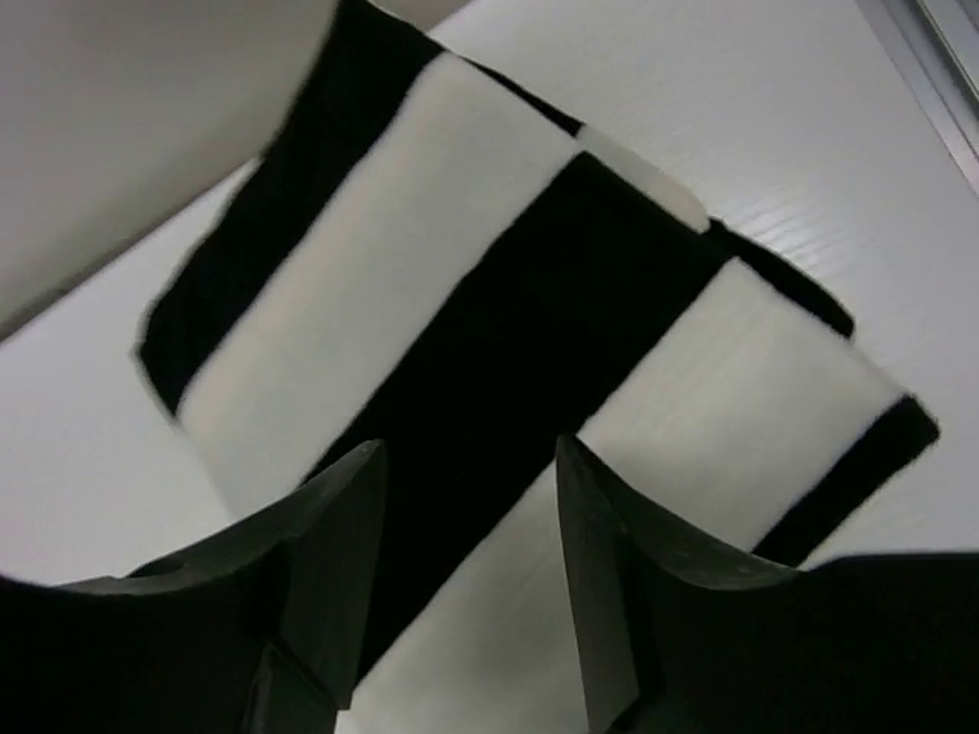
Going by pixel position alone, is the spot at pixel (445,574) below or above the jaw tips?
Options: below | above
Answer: below
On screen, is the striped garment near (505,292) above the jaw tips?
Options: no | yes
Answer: yes
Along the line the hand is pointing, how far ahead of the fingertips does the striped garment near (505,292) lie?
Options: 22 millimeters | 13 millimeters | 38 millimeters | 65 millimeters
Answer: 65 millimeters
